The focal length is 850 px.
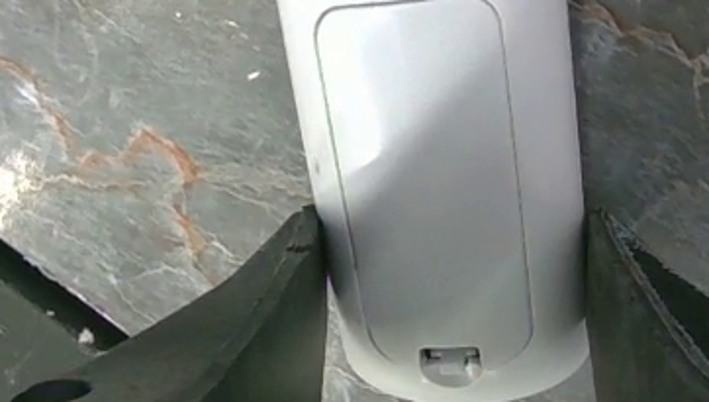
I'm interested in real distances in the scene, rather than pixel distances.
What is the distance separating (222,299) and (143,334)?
1.1cm

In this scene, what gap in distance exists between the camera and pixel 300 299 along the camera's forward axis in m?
0.11

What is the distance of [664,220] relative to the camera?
0.478 feet

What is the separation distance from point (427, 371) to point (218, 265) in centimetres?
5.0

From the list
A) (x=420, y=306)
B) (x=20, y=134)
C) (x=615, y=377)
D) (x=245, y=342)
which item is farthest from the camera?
(x=20, y=134)

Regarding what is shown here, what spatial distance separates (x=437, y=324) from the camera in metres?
0.14

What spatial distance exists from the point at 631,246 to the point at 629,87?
33 mm

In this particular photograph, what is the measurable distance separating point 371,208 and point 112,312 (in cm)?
7.3

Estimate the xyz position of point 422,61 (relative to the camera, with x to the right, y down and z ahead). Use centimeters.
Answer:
(1.0, -2.0, 12.1)

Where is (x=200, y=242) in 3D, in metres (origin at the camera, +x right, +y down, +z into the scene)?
(-0.029, 0.008, 0.169)

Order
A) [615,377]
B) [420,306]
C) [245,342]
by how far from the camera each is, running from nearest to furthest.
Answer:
[245,342] → [615,377] → [420,306]

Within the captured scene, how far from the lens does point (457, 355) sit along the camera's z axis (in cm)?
14.1

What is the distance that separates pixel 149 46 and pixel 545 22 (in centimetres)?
7.3

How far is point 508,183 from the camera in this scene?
0.419ft

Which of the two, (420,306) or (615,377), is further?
(420,306)

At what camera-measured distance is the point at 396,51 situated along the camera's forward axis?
12.1 centimetres

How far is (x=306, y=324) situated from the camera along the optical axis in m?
0.12

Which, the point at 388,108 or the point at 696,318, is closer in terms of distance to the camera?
the point at 696,318

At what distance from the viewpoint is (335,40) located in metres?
0.12

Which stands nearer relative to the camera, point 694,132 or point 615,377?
point 615,377

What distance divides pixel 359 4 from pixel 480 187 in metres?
0.03

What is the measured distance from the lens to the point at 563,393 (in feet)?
0.54

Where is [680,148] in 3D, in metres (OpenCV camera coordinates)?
(0.056, -0.009, 0.140)
